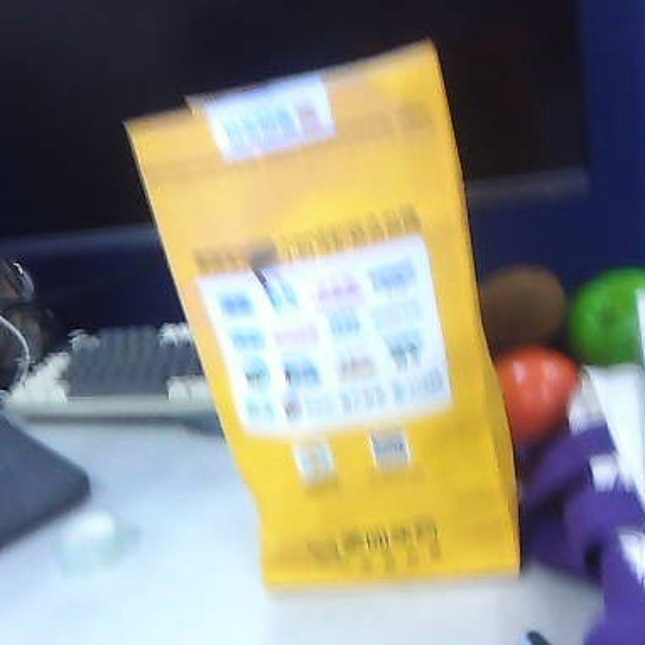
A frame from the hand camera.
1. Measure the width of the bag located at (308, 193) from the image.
I'd say 144 millimeters.
